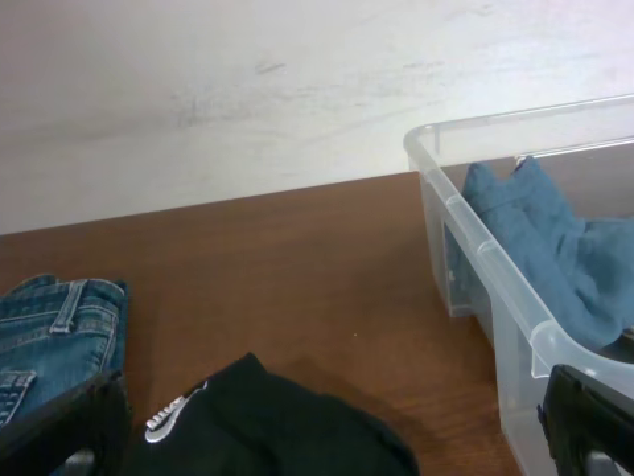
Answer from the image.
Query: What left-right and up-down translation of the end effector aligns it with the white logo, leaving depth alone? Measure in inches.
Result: 3.8 inches left; 4.8 inches down
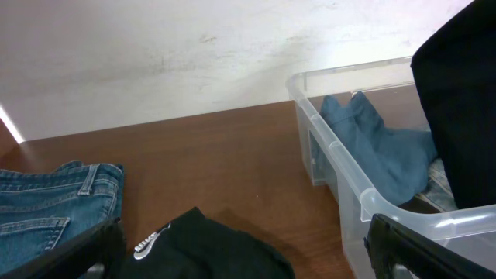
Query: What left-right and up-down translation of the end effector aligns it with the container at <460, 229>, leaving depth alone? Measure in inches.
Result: 4.2 inches right; 0.9 inches down
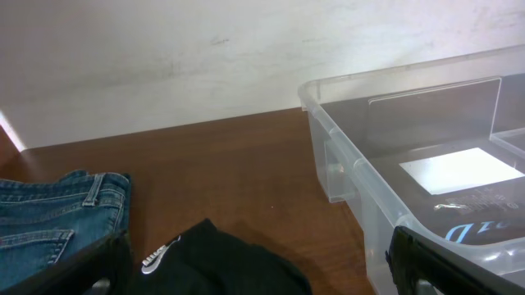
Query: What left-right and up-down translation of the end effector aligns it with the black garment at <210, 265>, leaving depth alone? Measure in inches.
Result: 1.8 inches left; 5.0 inches down
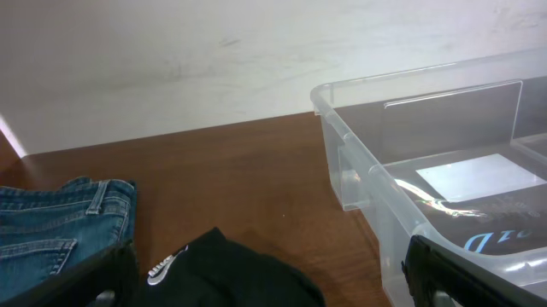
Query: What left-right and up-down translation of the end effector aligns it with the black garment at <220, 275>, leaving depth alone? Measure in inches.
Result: 1.8 inches left; 5.0 inches down
